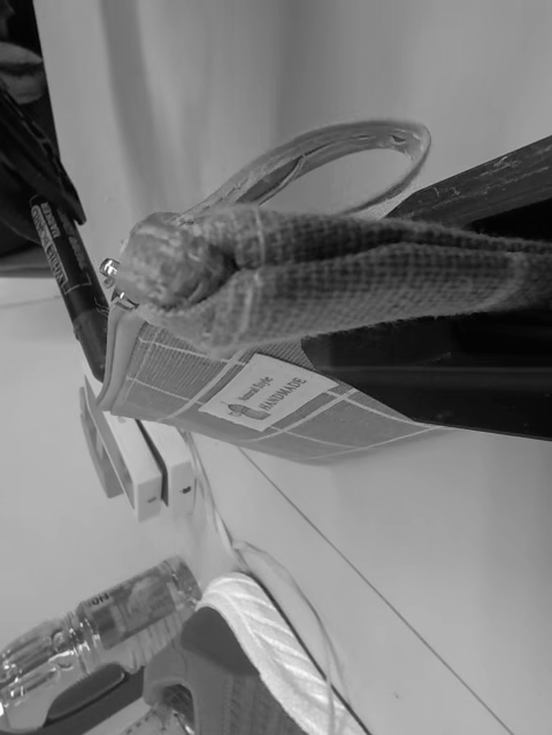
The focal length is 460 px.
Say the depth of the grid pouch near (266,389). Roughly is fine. 5 inches
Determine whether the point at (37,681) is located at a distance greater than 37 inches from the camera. nope
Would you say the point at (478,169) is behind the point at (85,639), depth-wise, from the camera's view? nope
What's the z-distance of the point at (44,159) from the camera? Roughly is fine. 9 inches
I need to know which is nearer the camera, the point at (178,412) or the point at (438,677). the point at (178,412)
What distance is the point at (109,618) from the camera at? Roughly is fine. 20 inches
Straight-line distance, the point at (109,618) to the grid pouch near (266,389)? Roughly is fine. 20 inches
